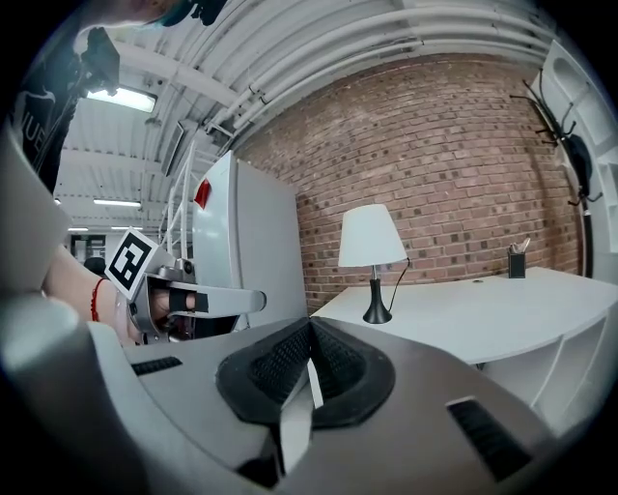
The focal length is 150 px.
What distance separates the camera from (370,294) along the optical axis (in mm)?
711

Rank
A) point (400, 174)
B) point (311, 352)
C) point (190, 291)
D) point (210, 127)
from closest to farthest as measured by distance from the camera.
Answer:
1. point (311, 352)
2. point (190, 291)
3. point (400, 174)
4. point (210, 127)

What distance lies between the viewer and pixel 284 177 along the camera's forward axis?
4.067ft

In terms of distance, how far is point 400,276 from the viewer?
2.494ft

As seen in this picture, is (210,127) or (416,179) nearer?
(416,179)

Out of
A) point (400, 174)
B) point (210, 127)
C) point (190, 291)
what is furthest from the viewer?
point (210, 127)

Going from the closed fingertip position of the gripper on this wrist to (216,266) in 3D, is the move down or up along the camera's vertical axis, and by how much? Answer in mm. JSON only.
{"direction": "down", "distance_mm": 47}

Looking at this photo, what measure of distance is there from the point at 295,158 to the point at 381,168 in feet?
2.427

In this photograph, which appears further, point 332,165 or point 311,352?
point 332,165

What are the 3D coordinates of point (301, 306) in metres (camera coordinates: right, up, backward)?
(-0.059, -0.430, -0.979)

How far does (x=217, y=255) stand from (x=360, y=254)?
0.625 metres

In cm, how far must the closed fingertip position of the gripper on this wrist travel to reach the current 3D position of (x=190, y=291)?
11.6

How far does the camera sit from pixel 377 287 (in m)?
0.442

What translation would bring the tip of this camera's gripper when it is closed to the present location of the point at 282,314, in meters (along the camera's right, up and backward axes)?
(-0.157, -0.354, -0.700)

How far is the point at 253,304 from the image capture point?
0.152 metres

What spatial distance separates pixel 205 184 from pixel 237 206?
0.957 feet

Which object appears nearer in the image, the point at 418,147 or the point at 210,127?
the point at 418,147

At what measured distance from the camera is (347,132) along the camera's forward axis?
913 millimetres

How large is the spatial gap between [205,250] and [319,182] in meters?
0.892

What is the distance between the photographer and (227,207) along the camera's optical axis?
58.3 centimetres

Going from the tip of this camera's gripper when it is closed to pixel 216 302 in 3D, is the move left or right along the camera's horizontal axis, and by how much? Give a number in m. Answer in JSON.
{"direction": "left", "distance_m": 0.090}

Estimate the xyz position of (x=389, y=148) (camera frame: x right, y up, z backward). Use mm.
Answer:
(508, 623, -766)

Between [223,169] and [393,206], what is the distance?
0.948m

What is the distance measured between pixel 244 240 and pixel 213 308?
58.0 cm

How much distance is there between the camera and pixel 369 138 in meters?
0.831

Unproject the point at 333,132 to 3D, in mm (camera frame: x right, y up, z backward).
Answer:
(183, 883, -970)

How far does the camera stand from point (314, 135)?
106.5cm
